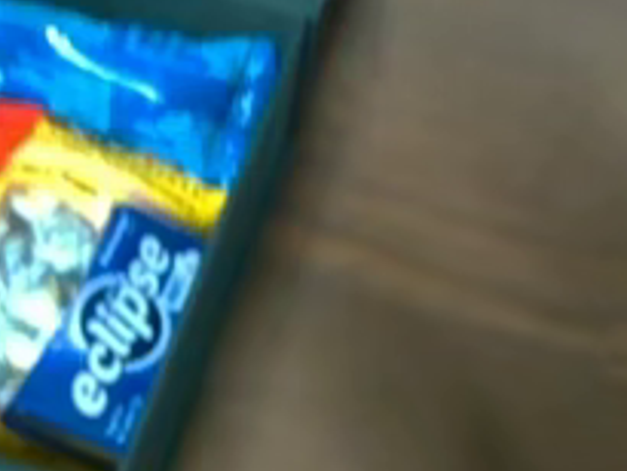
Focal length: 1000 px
Question: What is the distance between the camera and the point at (206, 47)? Roughly is fine.
Answer: Around 37 centimeters

Question: Need depth of the point at (341, 411) from the camera. Roughly is fine.
Answer: Around 37 centimeters

Question: delta depth the point at (622, 185) vs the point at (194, 84)? Roughly is fine.
Answer: Around 7 centimeters

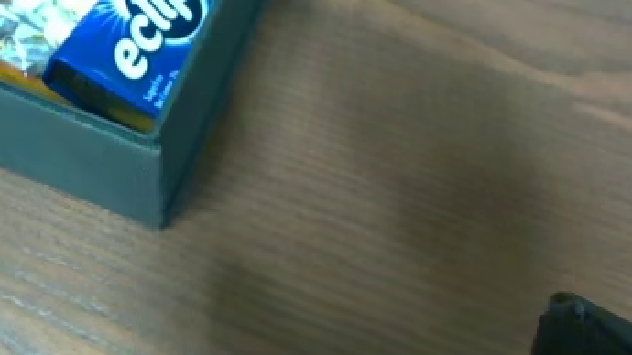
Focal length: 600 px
Question: What is the distance between the camera and the point at (151, 77)? Roughly is fine.
Answer: Around 17 centimeters

Question: Need depth of the point at (39, 154) from the camera. Roughly is fine.
Answer: Around 17 centimeters

Question: delta depth the point at (528, 121) vs the point at (242, 330)? Roughly is fine.
Answer: Around 6 centimeters

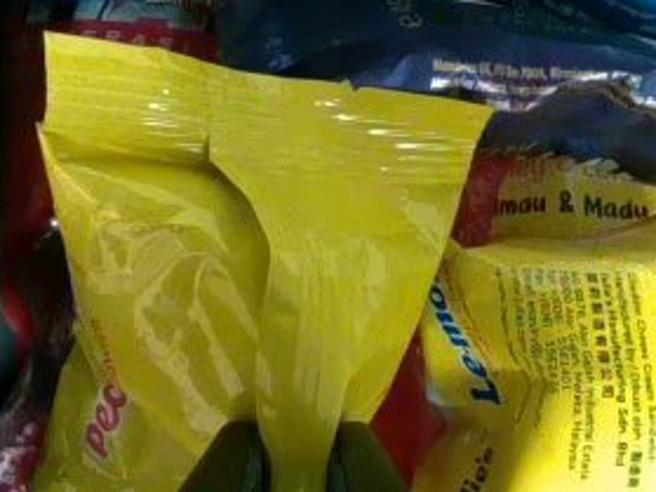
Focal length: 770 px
Question: What is the distance between the camera and the point at (553, 12)? Roughly is fine.
Answer: Around 13 centimeters

Question: Need depth of the point at (99, 130) from the camera. Roughly is fine.
Answer: Around 10 centimeters

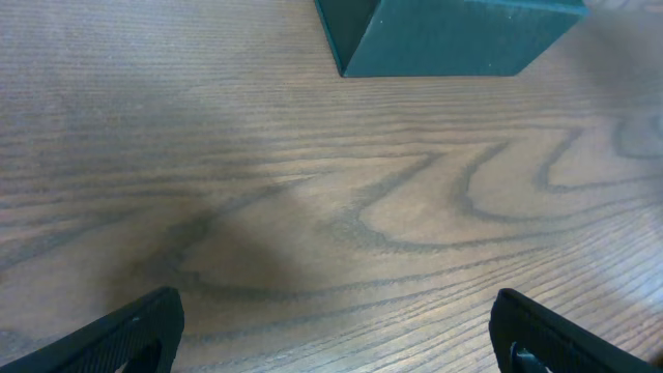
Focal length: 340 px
Question: What is the distance between the camera and the point at (24, 127)? Roughly is fine.
Answer: Around 18 centimeters

Question: Need depth of the point at (568, 311) from the camera. Roughly is fine.
Answer: Around 25 centimeters

